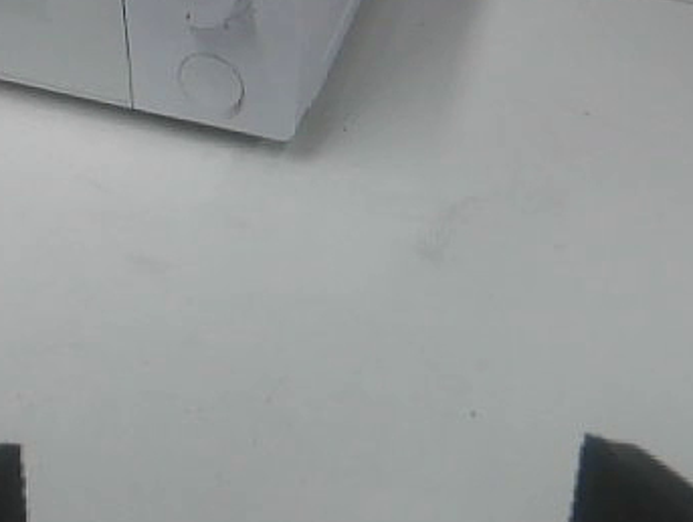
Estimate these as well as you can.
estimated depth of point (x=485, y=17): 0.675 meters.
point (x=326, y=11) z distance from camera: 0.541 meters.
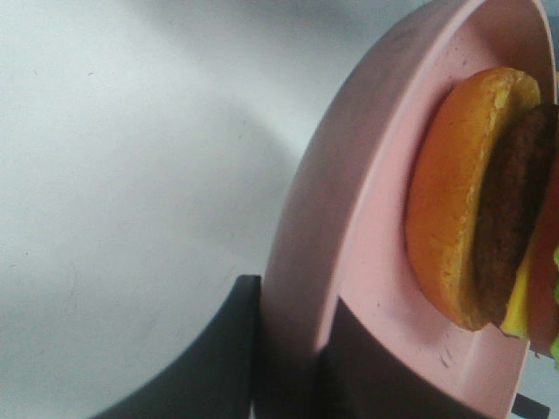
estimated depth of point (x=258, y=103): 0.311 meters.
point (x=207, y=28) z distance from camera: 0.268 meters.
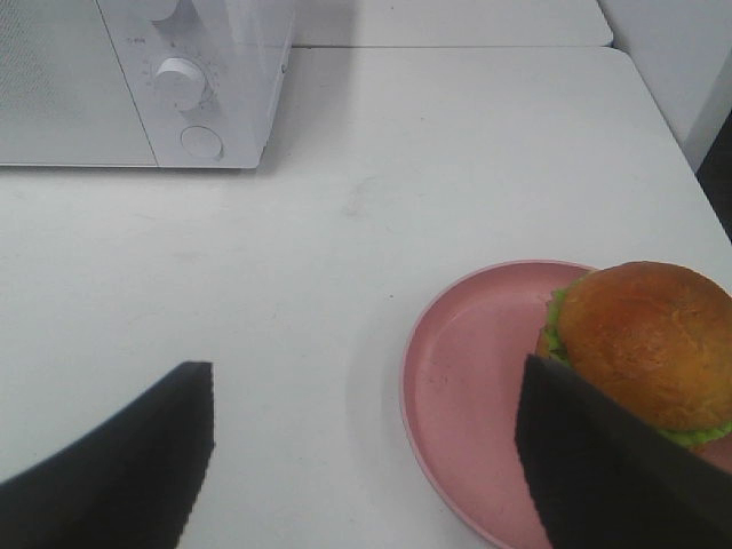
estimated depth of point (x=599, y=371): 0.295 meters.
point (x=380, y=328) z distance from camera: 0.424 meters.
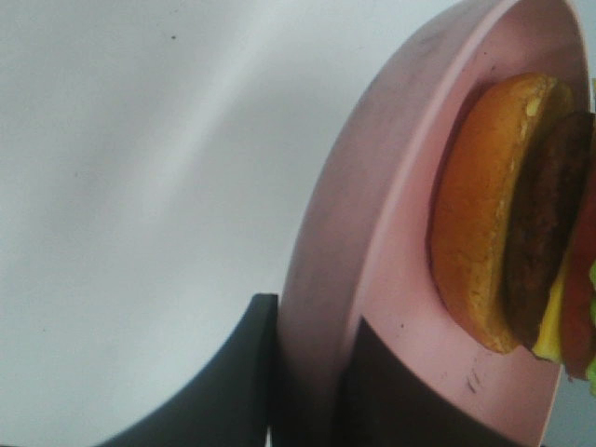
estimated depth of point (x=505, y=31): 0.143 meters.
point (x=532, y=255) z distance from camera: 0.138 meters.
